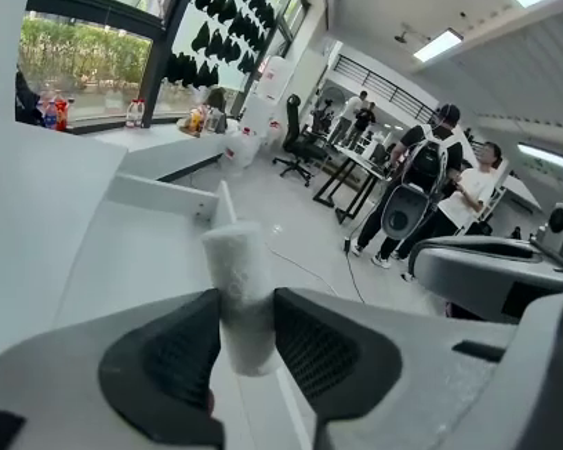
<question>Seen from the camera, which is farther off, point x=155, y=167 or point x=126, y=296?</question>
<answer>point x=155, y=167</answer>
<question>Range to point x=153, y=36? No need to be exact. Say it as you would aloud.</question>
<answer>seventy-eight centimetres</answer>
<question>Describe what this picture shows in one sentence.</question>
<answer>A gripper with dark, textured fingertips holds a white cylindrical object in a bright indoor workspace, with people standing near a table in the background.</answer>
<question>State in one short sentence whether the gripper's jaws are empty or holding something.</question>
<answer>The jaws are holding something.</answer>
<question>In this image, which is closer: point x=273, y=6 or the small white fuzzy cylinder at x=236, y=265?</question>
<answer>the small white fuzzy cylinder at x=236, y=265</answer>
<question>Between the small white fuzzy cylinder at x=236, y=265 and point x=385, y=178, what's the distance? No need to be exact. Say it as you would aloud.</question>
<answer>two hundred forty-four centimetres</answer>
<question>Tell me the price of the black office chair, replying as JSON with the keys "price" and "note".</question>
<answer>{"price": null, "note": "The chair's price can't be told from the photo."}</answer>
